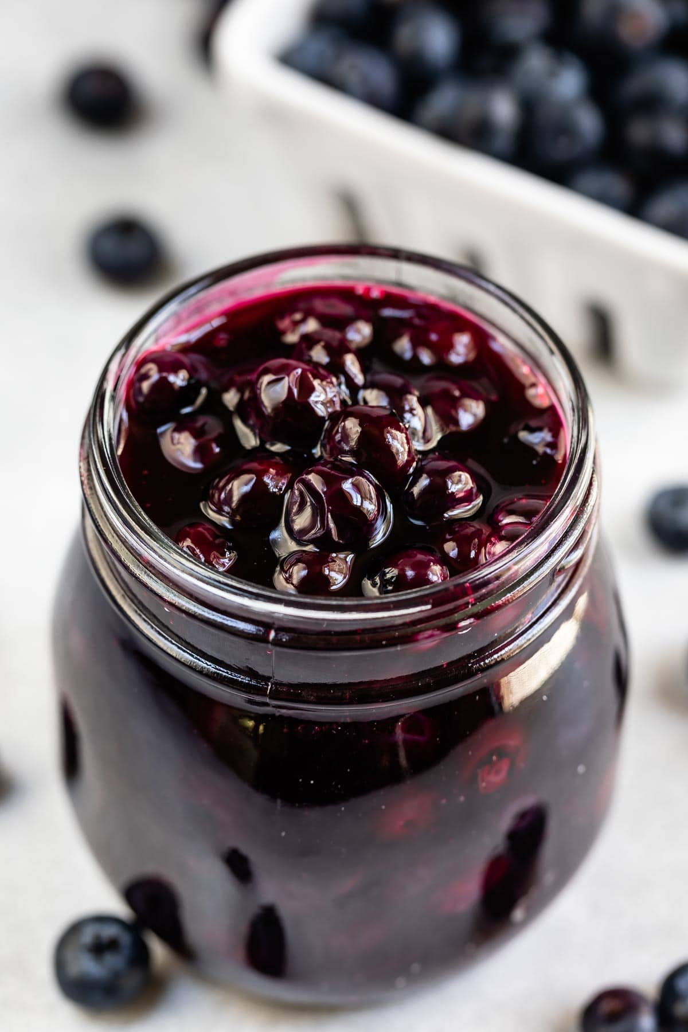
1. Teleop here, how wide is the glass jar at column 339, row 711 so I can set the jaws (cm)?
Best guess: 8.1 centimetres.
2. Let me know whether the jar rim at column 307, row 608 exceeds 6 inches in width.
No
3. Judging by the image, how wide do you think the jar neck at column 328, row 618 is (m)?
roughly 0.070 metres
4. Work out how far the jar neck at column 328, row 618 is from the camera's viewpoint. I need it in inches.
About 10.6 inches from the camera.
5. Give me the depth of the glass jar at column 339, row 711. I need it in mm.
Depth: 283 millimetres.
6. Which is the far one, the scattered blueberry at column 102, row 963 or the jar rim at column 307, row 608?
The scattered blueberry is farther.
